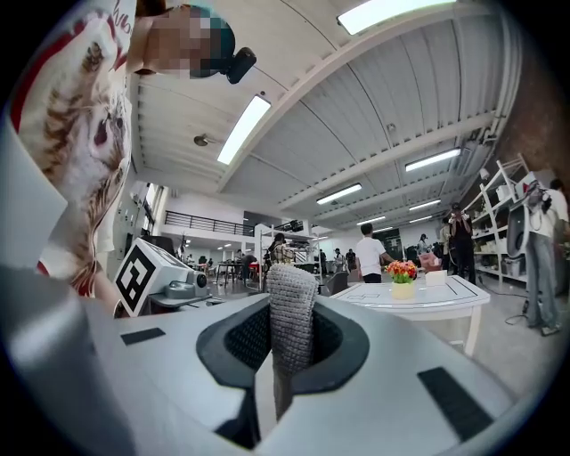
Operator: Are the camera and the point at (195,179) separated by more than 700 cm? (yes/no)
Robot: No.
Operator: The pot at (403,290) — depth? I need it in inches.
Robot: About 20.6 in.
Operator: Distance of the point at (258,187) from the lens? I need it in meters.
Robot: About 3.477 m.
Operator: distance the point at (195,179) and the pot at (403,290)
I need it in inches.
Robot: About 153.7 in.
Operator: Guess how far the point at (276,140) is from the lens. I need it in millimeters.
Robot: About 2045 mm.
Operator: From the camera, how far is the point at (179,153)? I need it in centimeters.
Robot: About 200.1 cm.
